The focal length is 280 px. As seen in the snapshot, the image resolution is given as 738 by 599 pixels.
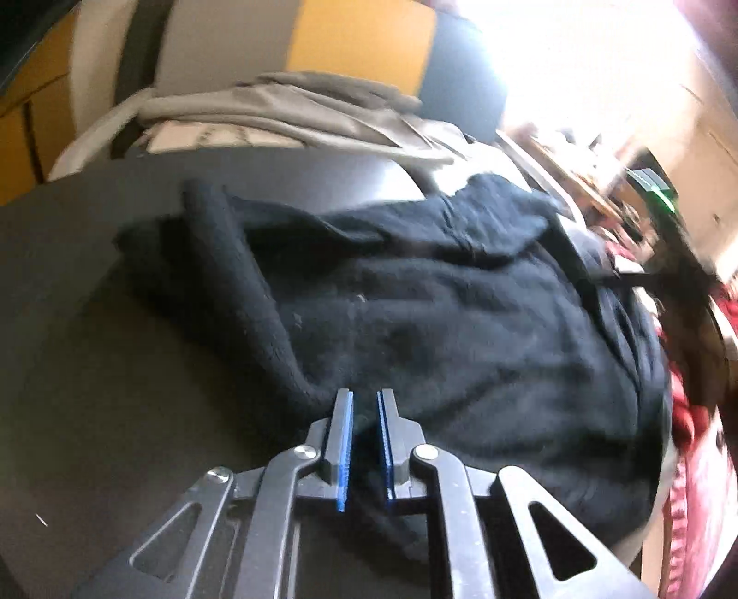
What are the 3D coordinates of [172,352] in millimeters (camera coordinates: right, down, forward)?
(-106, 17, 132)

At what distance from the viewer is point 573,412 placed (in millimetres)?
154

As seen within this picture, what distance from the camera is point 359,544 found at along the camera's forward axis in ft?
0.343

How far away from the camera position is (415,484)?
6.9cm

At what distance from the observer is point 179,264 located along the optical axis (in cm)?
12.9

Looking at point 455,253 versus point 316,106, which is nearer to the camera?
point 455,253

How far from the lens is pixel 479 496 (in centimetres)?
6.3

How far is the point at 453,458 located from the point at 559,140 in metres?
1.576

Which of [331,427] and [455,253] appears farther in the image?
[455,253]

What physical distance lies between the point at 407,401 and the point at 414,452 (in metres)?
0.056

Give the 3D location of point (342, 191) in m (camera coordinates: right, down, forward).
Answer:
(-0.020, -0.123, 0.247)

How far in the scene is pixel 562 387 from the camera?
0.165 metres

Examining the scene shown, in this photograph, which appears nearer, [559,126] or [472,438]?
[472,438]

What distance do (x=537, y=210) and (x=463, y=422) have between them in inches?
10.38

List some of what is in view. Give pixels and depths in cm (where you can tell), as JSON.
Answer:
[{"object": "black garment", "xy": [438, 332], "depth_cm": 15.8}, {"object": "grey garment", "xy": [295, 111], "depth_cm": 46.0}, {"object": "dark round table", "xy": [83, 323]}]

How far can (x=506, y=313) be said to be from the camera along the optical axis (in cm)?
18.8

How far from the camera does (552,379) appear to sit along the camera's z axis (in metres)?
0.168

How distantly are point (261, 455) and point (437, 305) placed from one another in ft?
0.430
